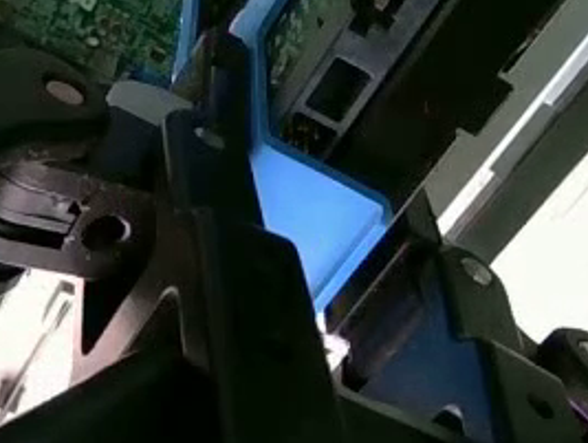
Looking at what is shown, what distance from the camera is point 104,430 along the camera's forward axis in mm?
75

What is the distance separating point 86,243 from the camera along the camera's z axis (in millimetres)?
109

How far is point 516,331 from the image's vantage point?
0.12 metres

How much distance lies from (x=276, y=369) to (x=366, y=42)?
0.207 feet

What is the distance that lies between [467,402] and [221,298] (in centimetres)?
3.5

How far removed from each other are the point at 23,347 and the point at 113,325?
49.1cm

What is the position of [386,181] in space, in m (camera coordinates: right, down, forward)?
(0.014, -0.006, 0.139)

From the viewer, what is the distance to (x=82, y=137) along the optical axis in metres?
0.10

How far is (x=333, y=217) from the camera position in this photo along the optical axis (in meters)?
0.13

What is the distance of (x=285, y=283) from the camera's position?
0.304 ft

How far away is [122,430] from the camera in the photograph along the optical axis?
0.08 m

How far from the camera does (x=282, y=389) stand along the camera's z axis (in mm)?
80

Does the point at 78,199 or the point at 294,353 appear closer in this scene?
the point at 294,353

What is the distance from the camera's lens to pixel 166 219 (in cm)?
10.2

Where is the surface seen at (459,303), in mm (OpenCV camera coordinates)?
(22, 11, 120)

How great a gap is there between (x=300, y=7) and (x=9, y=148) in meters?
0.07

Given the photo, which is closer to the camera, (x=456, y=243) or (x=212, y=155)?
(x=212, y=155)

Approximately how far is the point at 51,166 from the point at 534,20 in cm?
7.1

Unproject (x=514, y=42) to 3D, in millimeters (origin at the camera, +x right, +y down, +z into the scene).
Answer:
(32, -26, 127)

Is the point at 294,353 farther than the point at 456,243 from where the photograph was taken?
No

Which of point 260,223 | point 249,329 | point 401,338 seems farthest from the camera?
point 401,338

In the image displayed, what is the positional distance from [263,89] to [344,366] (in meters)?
0.04

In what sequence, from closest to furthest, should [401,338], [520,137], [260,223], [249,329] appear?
[249,329], [260,223], [401,338], [520,137]
